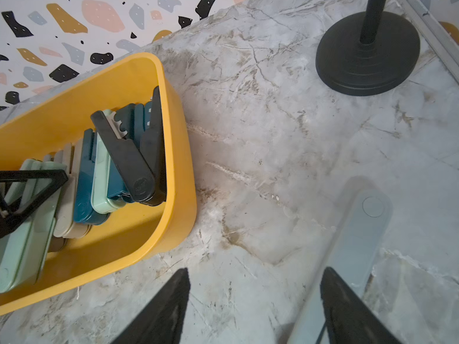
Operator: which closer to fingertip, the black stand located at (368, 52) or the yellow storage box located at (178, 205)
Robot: the yellow storage box
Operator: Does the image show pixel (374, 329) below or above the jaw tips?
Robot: below
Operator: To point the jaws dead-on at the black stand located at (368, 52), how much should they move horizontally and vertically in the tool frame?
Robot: right by 0.129 m / up by 0.096 m
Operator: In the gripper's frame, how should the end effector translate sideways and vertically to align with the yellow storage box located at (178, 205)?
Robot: left by 0.072 m / down by 0.022 m
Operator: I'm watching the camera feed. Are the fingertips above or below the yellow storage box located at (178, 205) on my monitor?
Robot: below
